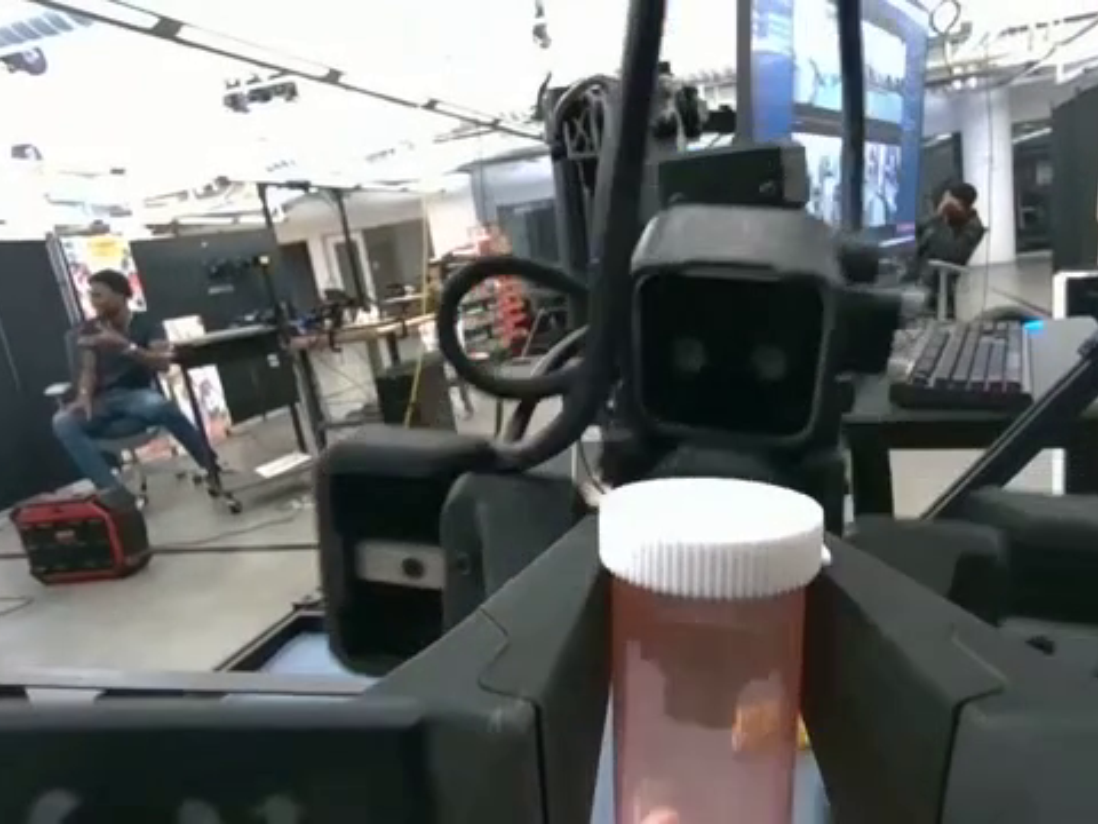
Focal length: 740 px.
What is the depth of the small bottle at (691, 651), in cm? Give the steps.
True span ≈ 2.2 cm
Endpoints: (611, 651), (801, 651)
Span in the image = 801 − 611 = 190 px
Depth = focal length × true span / span in the image = 740 × 2.2 / 190 = 8.6 cm
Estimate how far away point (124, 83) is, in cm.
409.0
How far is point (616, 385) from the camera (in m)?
0.17
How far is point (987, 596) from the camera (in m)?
0.14
